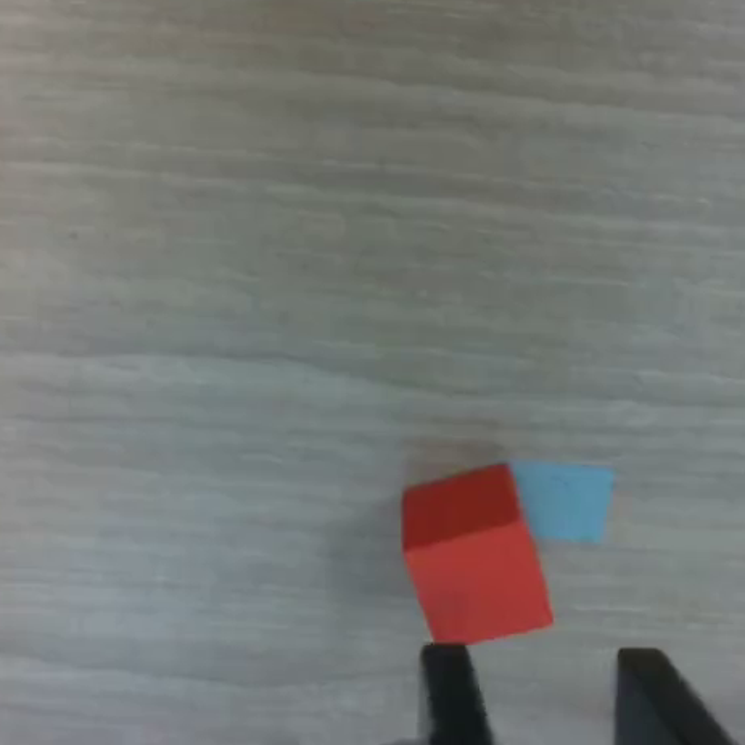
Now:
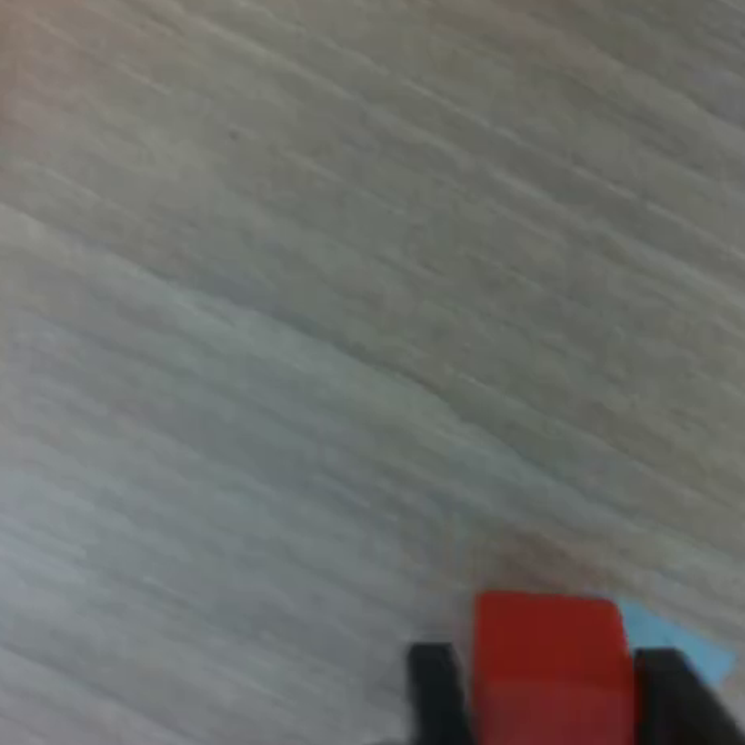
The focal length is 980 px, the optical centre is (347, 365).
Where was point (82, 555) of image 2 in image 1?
[106, 579]
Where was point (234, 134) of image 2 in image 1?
[73, 234]
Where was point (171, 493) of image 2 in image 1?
[148, 509]
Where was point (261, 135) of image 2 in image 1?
[92, 227]
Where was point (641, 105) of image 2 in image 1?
[350, 98]
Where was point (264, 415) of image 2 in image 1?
[188, 427]
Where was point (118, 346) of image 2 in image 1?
[61, 418]
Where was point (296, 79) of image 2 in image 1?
[99, 178]
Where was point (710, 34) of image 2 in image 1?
[375, 28]
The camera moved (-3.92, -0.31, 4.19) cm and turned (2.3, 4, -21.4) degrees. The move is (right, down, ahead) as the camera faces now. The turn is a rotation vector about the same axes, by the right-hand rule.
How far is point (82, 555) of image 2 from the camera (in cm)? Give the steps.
In image 1: (106, 579)
Lens distortion: small
Corrected for the turn = (106, 579) rotated by (-2.3, -4, 21.4) degrees = (-40, 506)
Shift in x = -40 - 82 = -122 px
Pixels from centre = -40 - 347 = -387 px
Depth = (focal length × move right - pixels from centre × move ahead) / shift = (980 × (-3.92) - (-387) × 4.19) / (-122) = (-3841.6 - (-1621.53)) / (-122) = -2220.07 / (-122) = 18.2 cm
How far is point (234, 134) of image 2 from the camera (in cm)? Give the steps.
In image 1: (73, 234)
Lens distortion: small
Corrected for the turn = (73, 234) rotated by (-2.3, -4, 21.4) degrees = (62, 166)
Shift in x = 62 - 234 = -172 px
Pixels from centre = 62 - 347 = -285 px
Depth = (focal length × move right - pixels from centre × move ahead) / shift = (980 × (-3.92) - (-285) × 4.19) / (-172) = (-3841.6 - (-1194.15)) / (-172) = -2647.45 / (-172) = 15.4 cm
